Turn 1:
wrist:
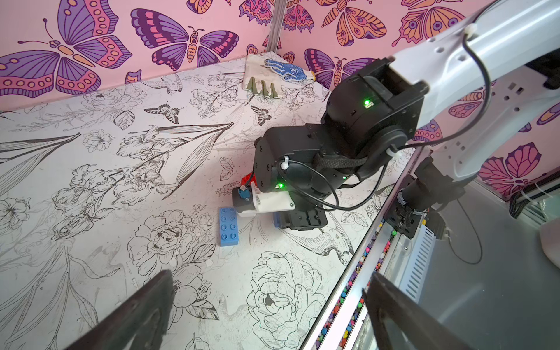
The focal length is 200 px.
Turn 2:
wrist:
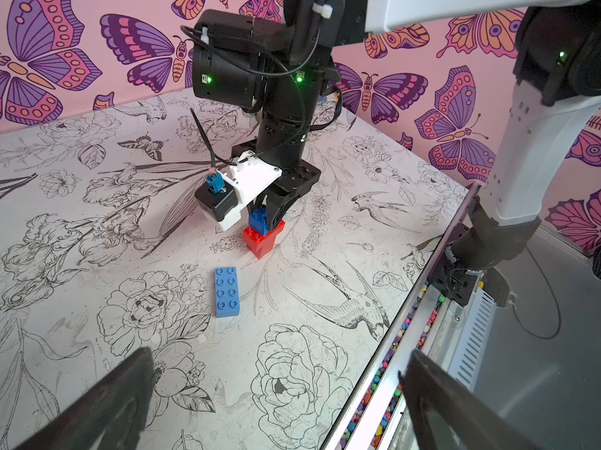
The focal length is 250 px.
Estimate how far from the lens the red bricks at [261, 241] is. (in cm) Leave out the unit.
37.8
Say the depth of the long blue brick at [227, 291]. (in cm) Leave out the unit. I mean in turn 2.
35.4
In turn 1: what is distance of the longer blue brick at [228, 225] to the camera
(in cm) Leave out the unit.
35.7
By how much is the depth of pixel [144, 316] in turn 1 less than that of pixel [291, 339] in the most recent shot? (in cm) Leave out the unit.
28.9
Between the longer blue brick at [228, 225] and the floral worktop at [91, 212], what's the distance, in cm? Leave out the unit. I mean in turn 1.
23.6
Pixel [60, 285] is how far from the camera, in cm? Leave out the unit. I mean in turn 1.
27.5
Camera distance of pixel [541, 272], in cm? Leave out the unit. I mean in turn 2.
58.1
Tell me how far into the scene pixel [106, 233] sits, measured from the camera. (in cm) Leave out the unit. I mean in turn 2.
37.1
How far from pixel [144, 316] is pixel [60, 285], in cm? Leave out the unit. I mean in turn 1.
33.9
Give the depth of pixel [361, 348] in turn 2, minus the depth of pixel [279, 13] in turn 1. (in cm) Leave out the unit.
-44.3
